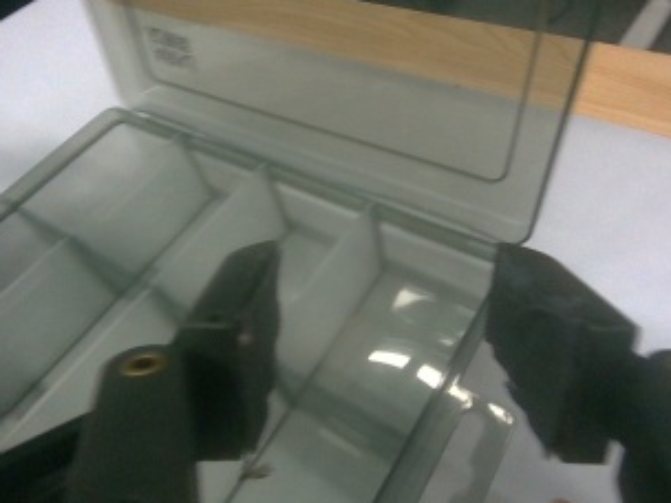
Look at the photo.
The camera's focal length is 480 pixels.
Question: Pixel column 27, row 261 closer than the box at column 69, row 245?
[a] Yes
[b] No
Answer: b

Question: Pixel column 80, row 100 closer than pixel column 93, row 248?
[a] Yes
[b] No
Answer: b

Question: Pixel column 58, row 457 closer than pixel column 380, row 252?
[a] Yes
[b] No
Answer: a

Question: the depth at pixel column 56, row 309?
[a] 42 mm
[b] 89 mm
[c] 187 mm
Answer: c

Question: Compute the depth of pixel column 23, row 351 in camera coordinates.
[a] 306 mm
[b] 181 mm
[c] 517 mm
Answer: b

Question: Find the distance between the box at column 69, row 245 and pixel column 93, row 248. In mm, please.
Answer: 10 mm

